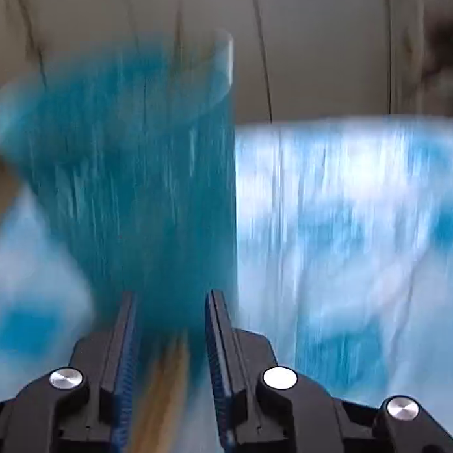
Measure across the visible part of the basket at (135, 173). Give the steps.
True span ≈ 11.7 cm
Opposite edges: (39, 206), (235, 200)
Span in the image = √((235 - 39)² + (206 - 200)²) = 196 px
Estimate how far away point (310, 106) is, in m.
1.16
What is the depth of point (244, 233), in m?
0.34
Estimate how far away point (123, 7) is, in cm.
109.9
